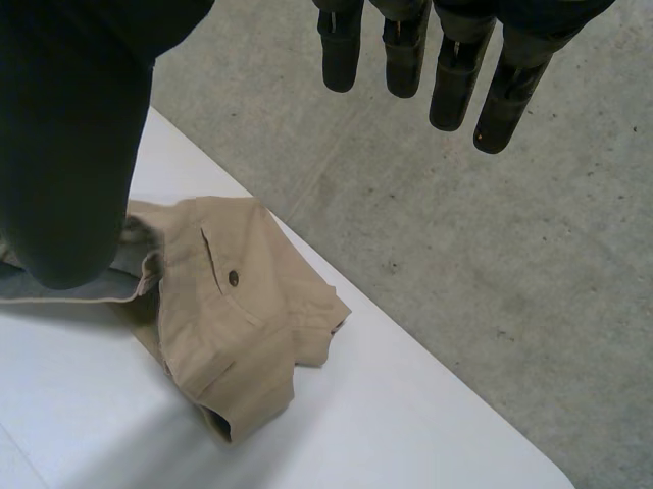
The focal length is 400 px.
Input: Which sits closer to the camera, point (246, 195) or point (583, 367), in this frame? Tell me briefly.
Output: Point (583, 367), it seems.
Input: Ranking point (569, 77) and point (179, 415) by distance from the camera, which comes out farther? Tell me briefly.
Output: Point (569, 77), it's more distant.
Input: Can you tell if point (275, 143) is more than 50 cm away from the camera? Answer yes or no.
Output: Yes.
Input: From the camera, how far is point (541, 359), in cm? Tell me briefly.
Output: Depth: 62.4 cm.
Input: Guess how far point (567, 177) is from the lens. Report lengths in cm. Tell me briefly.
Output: 57.6 cm from the camera.
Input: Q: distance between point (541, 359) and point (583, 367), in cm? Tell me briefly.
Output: About 5.7 cm, straight-line.
